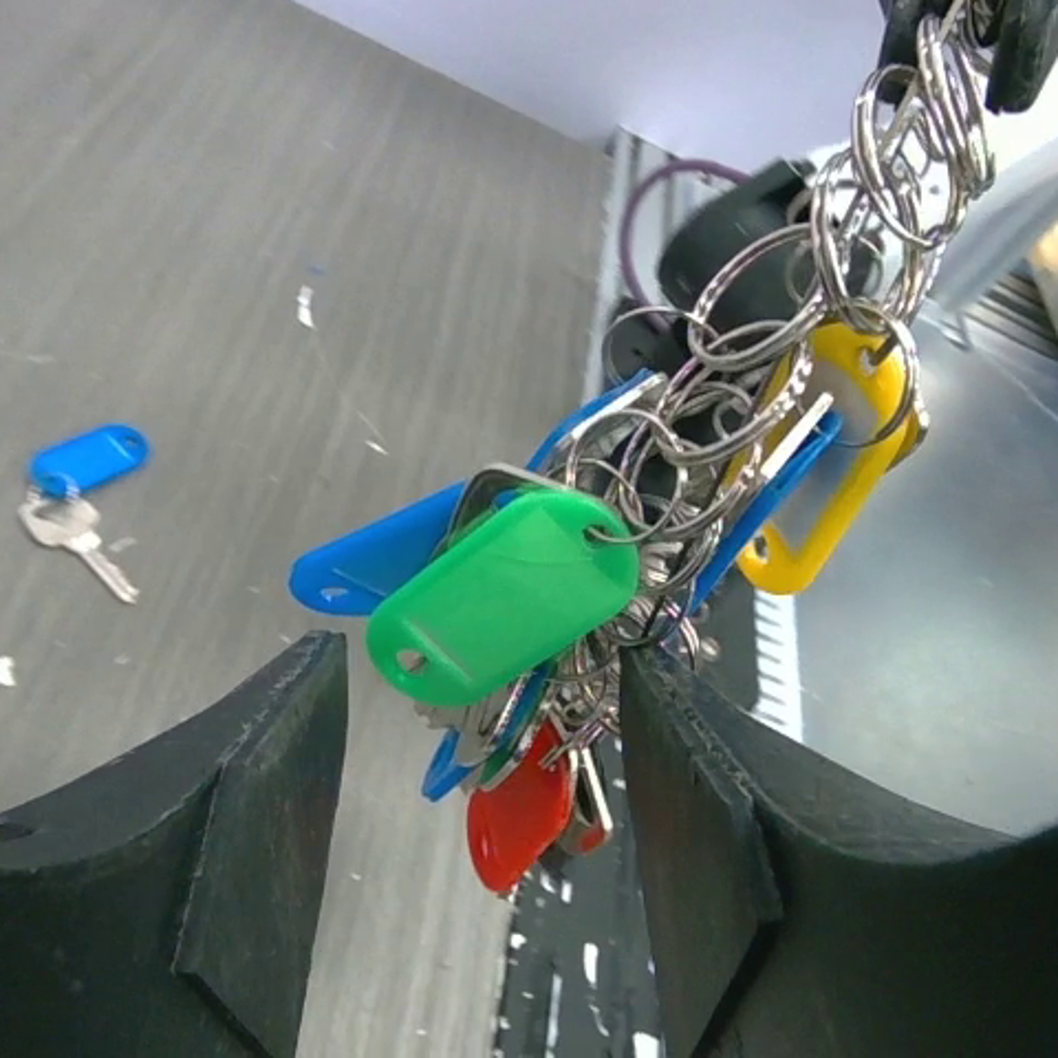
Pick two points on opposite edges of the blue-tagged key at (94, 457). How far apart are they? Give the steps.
Actual span ≈ 4.7 cm
Endpoints: (34, 486), (141, 435)
Apparent span = √((141 − 34)² + (486 − 435)²) = 119 px
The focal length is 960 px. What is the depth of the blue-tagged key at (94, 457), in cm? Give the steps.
Depth = focal length × actual span / apparent span = 960 × 4.7 / 119 = 37.9 cm
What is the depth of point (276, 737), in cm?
9.9
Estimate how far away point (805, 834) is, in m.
0.066
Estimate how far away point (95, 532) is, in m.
0.357
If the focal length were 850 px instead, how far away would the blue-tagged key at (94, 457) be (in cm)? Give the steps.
Depth = focal length × actual span / apparent span = 850 × 4.7 / 119 = 33.6 cm
